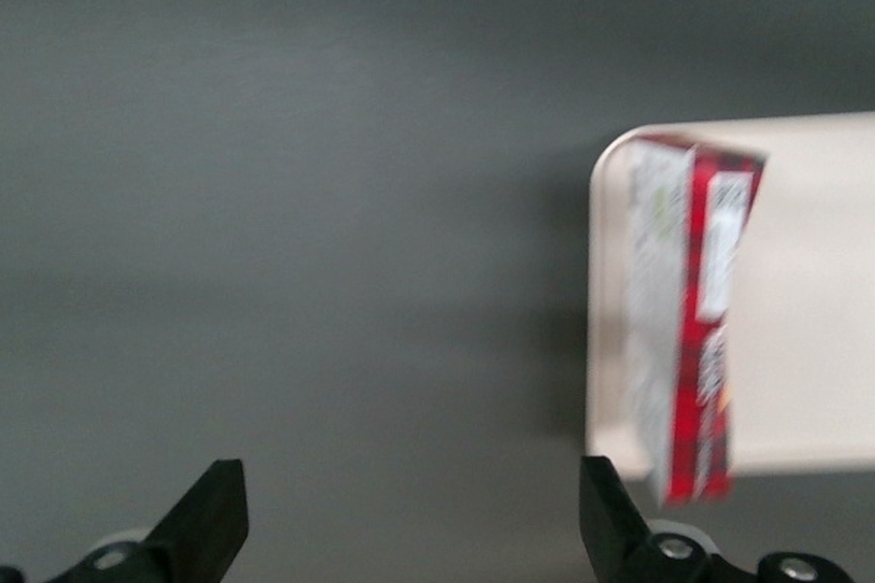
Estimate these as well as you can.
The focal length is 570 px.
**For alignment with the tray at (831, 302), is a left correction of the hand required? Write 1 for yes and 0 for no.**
0

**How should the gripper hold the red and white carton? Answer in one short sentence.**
Grip it gently across its narrow sides so the cardboard isn't crushed.

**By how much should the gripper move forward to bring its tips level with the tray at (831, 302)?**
0.253 m

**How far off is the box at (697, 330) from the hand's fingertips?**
0.206 m

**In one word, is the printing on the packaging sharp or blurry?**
Blurry

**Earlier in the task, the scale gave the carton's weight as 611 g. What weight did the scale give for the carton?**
611 g

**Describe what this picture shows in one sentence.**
A blurry red and white carton with a plaid pattern is at the left side of a cream tray on a dark grey surface, with black gripper fingers at the bottom edge.

